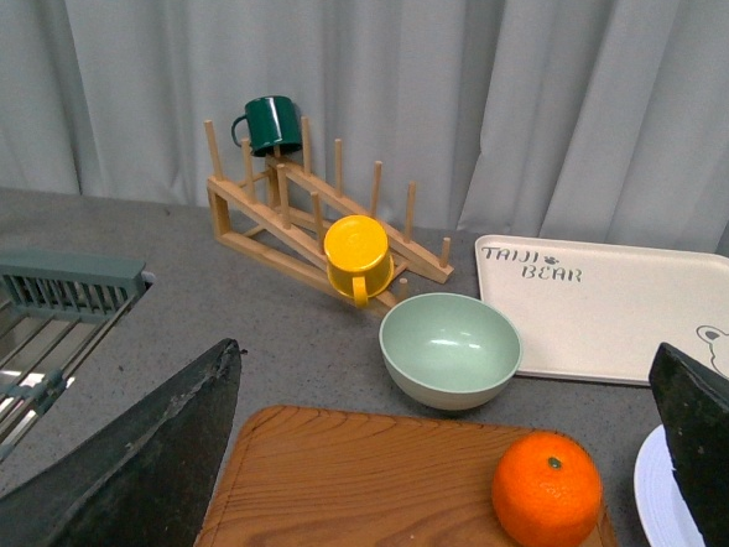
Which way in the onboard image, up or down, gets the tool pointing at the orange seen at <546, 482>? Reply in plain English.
That's a move down.
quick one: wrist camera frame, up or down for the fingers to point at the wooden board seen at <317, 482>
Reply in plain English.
Down, as the camera sees it.
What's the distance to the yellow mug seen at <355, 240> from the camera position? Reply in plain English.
Around 51.5 cm.
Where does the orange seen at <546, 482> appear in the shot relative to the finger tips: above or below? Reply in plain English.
The orange seen at <546, 482> appears below the finger tips in the shot.
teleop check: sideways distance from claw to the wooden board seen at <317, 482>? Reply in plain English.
For the wooden board seen at <317, 482>: 7.2 cm to the left.
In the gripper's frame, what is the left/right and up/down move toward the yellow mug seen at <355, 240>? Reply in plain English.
The in-plane displacement from the gripper axis to the yellow mug seen at <355, 240> amounts to 5.1 cm to the left and 16.6 cm down.
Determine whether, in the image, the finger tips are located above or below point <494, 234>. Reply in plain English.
The finger tips appear below point <494, 234> in the image.
